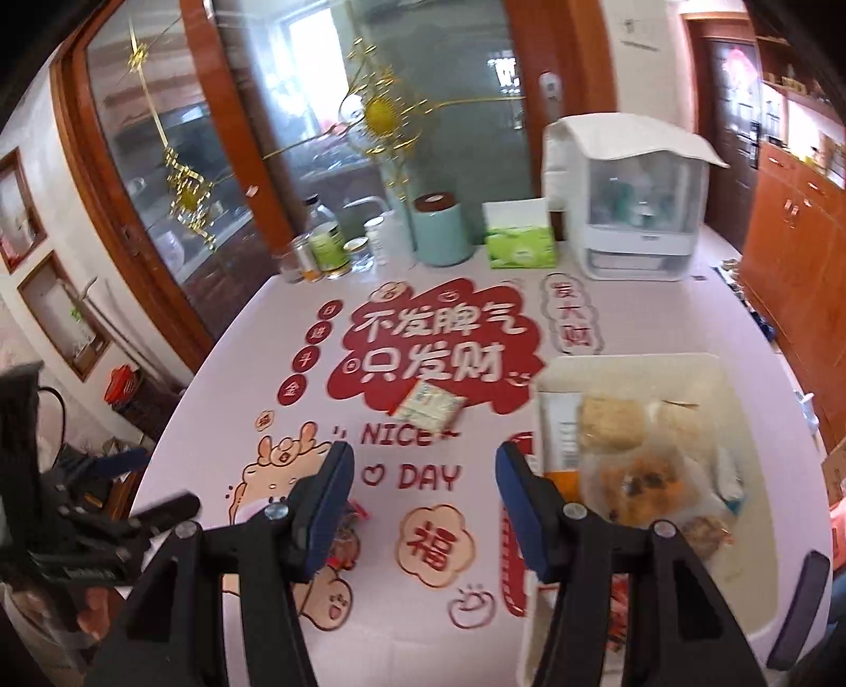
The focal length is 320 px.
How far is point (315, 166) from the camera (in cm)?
61.0
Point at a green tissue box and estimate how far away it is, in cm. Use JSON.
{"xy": [521, 243], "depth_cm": 54.9}
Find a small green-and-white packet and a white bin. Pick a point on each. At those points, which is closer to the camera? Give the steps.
Small green-and-white packet: at (431, 405), depth ≈ 39.7 cm
White bin: at (630, 365), depth ≈ 29.6 cm
Depths: 29.6 < 39.7
Closer: white bin
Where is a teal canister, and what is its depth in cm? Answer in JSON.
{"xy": [442, 228], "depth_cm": 57.9}
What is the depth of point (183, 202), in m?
0.686
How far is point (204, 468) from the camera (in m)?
0.411
